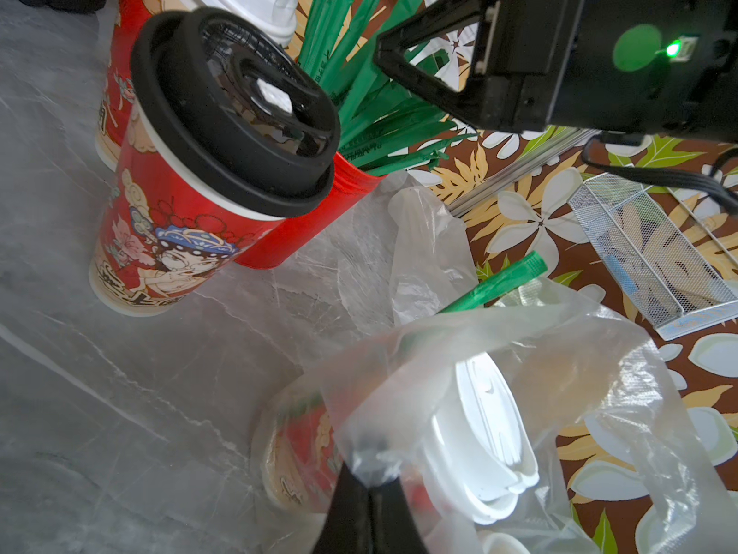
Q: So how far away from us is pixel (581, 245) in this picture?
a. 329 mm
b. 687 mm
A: b.
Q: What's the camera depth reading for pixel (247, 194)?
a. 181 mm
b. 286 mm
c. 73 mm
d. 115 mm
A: d.
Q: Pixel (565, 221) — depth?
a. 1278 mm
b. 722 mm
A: b.
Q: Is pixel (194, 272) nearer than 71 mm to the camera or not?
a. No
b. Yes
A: a.
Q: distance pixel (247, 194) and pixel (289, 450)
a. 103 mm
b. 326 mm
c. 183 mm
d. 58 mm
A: c.
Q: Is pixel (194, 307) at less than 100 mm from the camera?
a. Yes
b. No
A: b.
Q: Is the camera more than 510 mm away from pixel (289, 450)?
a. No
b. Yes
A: a.
